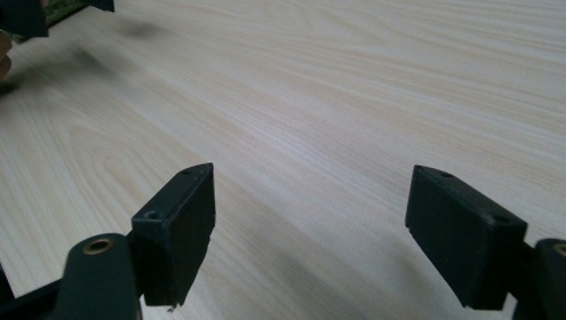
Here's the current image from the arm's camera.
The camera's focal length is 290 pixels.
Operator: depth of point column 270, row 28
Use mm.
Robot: about 227 mm
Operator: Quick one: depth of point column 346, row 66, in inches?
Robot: about 7.2 in
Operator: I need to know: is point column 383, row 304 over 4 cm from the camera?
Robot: yep
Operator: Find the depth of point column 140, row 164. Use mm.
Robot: about 171 mm
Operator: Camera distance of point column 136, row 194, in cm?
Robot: about 15.8 cm
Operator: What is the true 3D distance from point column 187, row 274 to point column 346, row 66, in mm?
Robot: about 155 mm
